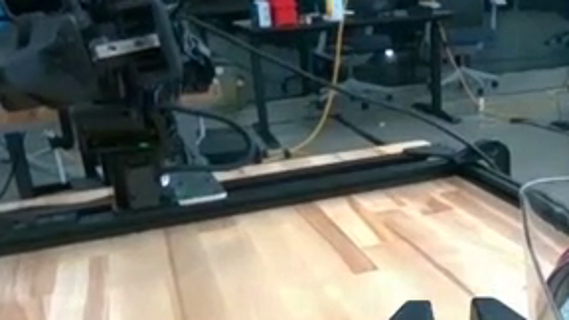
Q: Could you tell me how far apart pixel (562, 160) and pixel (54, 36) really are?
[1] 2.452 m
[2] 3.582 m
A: 2
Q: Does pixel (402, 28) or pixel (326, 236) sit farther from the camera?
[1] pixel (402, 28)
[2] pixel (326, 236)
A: 1
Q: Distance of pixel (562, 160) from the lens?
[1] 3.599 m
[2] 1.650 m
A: 1
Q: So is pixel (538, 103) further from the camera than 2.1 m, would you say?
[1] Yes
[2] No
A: 1
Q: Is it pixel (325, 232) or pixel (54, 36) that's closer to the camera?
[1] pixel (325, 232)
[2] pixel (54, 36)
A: 2
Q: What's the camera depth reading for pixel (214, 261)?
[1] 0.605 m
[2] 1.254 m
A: 1
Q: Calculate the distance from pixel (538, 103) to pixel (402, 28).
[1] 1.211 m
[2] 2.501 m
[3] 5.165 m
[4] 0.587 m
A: 1
